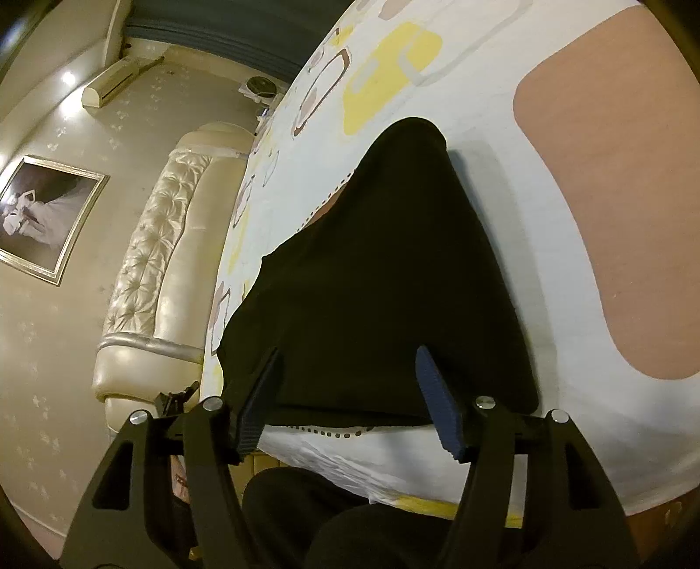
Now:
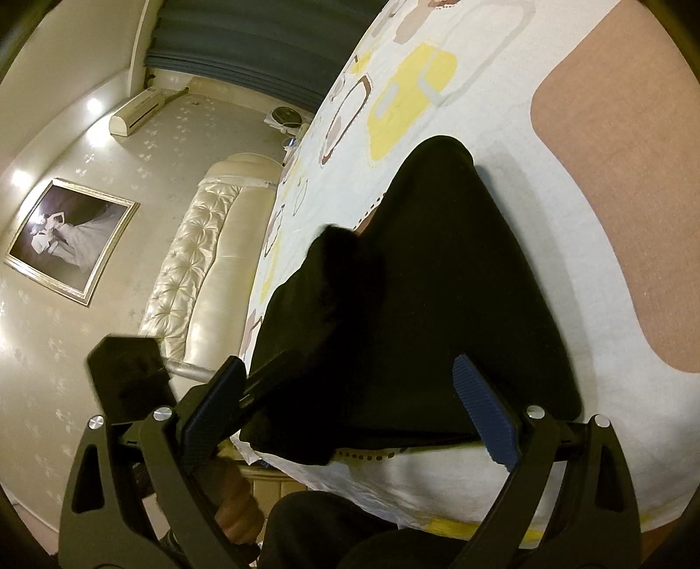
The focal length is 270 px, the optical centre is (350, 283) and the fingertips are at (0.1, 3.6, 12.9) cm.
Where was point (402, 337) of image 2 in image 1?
[366, 322]
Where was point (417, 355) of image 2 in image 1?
[380, 340]
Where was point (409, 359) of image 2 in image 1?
[373, 343]
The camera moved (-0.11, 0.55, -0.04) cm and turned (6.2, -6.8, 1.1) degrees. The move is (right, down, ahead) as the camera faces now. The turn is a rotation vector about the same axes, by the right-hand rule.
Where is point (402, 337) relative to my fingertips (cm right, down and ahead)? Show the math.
In image 1: (366, 322)
Lens distortion: too large to triangulate
Estimated depth ≈ 15.2 cm
Right of the camera = (x - centre x) × depth / focal length = (402 - 350) × 15.2 / 270 = 2.9 cm
Down from the camera = (y - centre y) × depth / focal length = (337 - 283) × 15.2 / 270 = 3.0 cm
Offset = (right, down, depth) - fingertips = (2.9, 3.0, 15.2) - (0.1, 3.6, 12.9) = (2.8, -0.6, 2.3) cm
Is that point where the fingertips would close? no
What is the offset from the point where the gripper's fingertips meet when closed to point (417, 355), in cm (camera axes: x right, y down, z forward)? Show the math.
In image 1: (380, 340)
Lens distortion: too large to triangulate
Estimated depth ≈ 14.1 cm
Right of the camera ≈ 3.7 cm
Down from the camera ≈ 3.9 cm
Offset = (right, down, depth) - fingertips = (3.7, 3.9, 14.1) - (0.1, 3.6, 12.9) = (3.6, 0.3, 1.2) cm
Is that point where the fingertips would close? maybe
